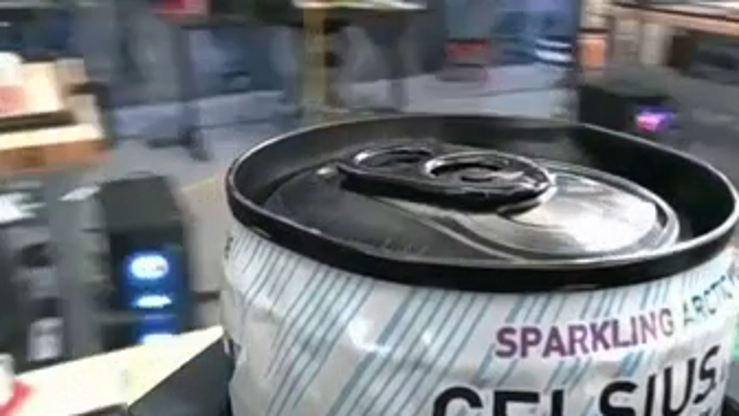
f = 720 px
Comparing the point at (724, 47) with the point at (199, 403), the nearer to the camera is the point at (199, 403).
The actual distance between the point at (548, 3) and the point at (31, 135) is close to 4.40 m.
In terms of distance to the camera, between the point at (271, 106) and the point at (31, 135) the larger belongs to the point at (271, 106).
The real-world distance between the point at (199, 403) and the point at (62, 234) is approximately 1.53 m.
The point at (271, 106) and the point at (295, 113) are 0.16 m apart.
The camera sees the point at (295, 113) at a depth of 4.29 m.
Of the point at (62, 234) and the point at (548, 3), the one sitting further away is the point at (548, 3).
